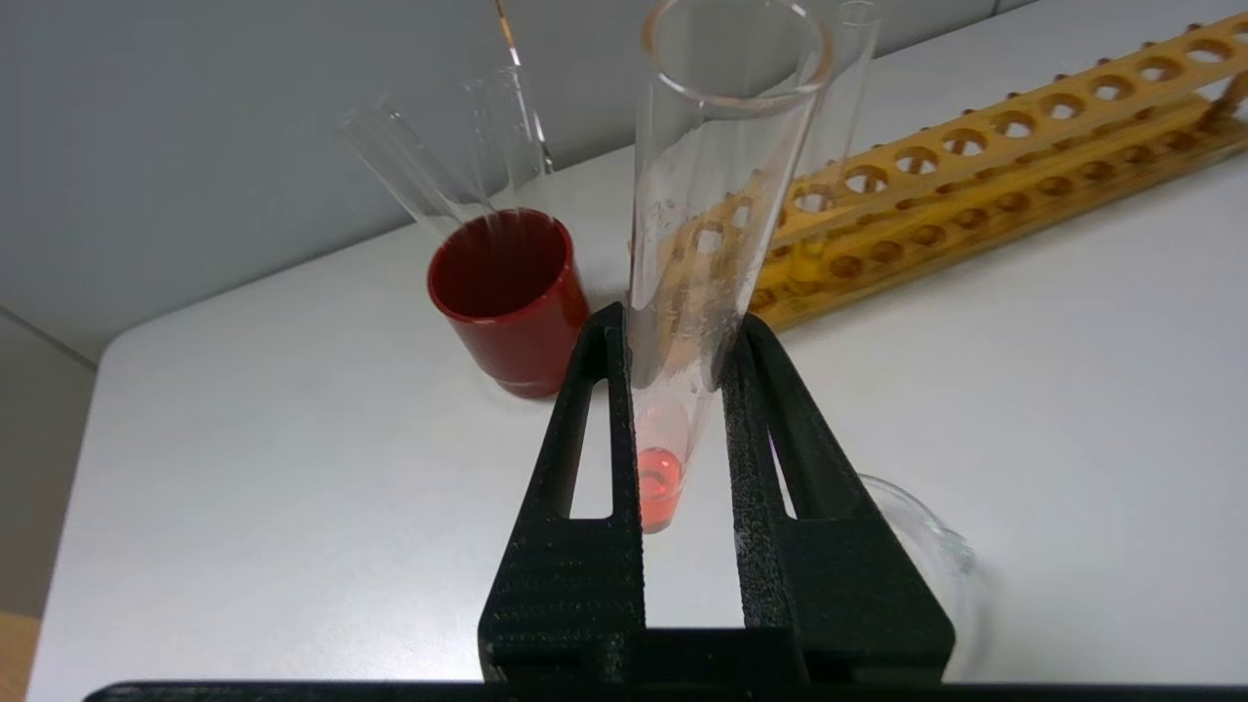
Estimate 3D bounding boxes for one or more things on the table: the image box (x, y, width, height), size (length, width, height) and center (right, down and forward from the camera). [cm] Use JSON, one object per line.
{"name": "red cup", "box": [427, 209, 162, 189], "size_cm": [7.9, 7.9, 9.2], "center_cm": [-6.1, -2.1, 37.4]}

